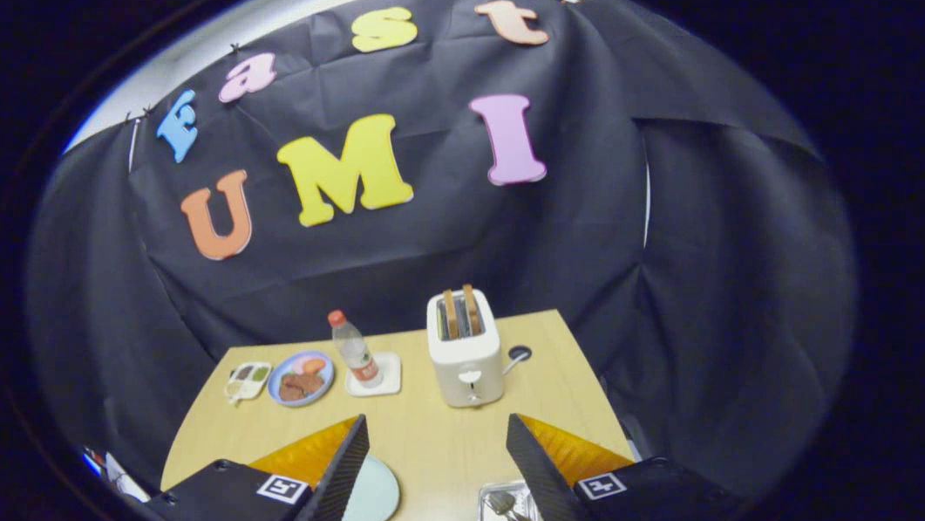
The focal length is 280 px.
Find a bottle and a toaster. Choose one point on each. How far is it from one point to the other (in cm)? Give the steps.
Bottle: at (355, 351), depth: about 53.8 cm
Toaster: at (466, 355), depth: about 43.5 cm
Difference in the image plane: about 21.3 cm
Depth difference = 53.8 - 43.5 = 10.3 cm
Distance = sqrt(difference in the image plane^2 + depth difference^2) = sqrt(21.3^2 + 10.3^2) = 23.7 cm
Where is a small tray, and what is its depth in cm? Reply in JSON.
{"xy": [247, 381], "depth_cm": 63.0}
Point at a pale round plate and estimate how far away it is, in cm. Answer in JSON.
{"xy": [375, 495], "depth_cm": 35.4}
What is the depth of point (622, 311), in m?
0.788
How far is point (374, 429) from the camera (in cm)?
50.1
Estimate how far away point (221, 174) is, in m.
0.584
